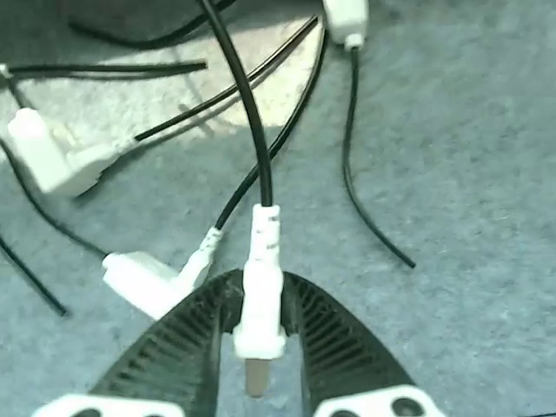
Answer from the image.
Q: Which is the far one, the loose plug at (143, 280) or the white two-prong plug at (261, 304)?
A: The loose plug
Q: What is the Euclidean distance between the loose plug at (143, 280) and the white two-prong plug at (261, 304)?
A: About 0.116 m
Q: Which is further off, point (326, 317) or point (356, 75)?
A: Point (356, 75)
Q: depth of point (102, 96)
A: About 0.241 m
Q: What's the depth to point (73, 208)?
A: About 0.245 m
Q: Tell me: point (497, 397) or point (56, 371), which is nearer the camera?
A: Point (497, 397)
